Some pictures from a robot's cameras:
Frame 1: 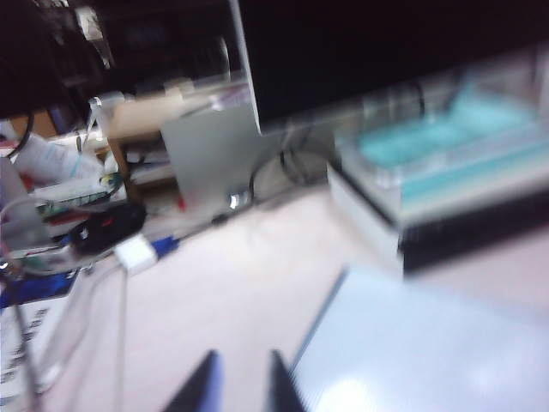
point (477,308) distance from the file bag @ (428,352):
8.0cm.
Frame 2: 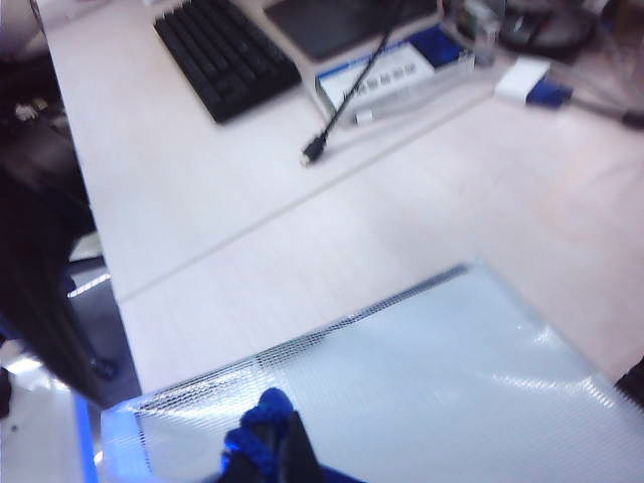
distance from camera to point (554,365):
35.0cm.
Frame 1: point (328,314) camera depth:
42.4cm.
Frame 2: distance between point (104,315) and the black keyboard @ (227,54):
105.1cm.
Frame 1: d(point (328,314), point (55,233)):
43.5cm.
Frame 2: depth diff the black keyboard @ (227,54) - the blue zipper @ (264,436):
60.5cm.
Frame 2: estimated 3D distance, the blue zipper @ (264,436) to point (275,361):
32.7cm.
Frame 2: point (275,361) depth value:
40.4cm.
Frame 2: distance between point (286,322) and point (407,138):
26.3cm.
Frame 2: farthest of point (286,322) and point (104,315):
Point (104,315).
